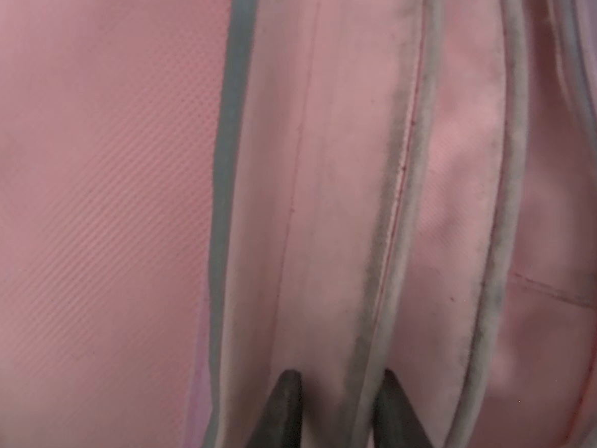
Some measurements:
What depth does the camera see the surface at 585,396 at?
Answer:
about 8.7 cm
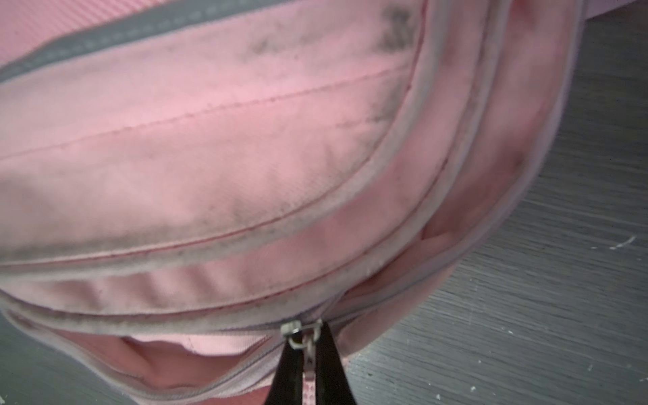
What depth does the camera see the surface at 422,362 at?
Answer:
about 14.7 cm
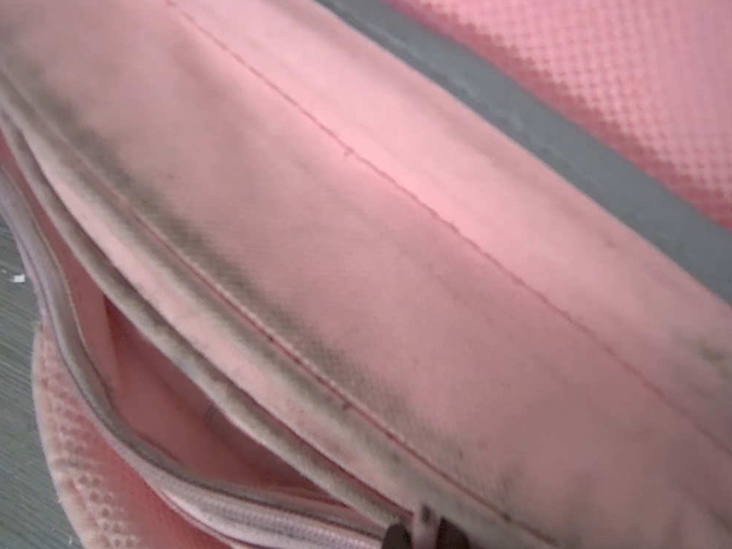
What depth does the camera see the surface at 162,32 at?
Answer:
about 10.1 cm
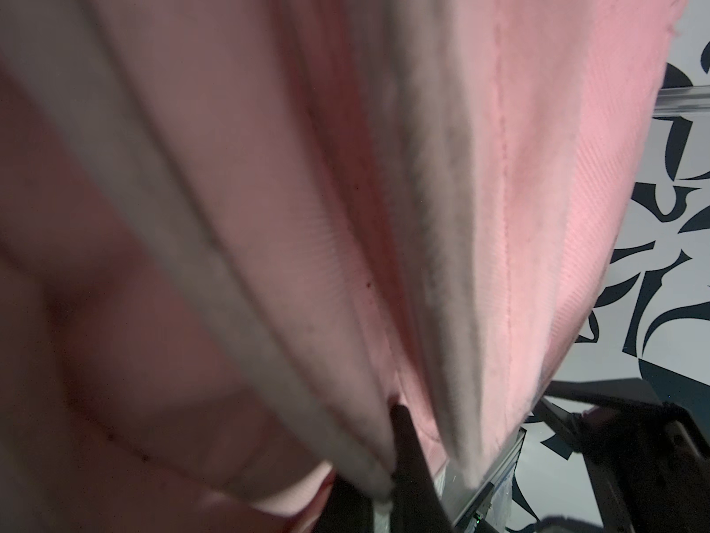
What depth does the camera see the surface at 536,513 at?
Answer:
about 69.7 cm
